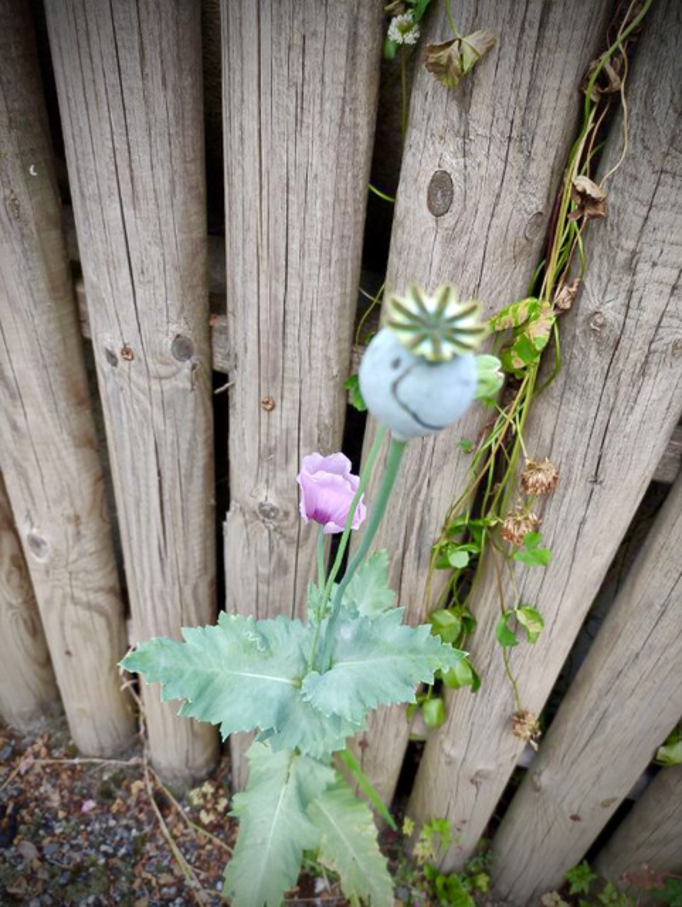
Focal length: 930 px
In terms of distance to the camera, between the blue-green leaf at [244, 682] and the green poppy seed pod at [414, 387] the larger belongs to the blue-green leaf.
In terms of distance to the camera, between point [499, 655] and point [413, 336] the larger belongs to point [499, 655].
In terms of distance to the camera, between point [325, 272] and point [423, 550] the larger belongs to point [423, 550].
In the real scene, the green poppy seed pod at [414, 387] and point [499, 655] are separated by 44.2 centimeters, point to point.
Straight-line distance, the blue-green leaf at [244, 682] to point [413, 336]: 33.7 centimeters.
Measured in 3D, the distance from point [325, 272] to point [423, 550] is 22.3 centimeters.
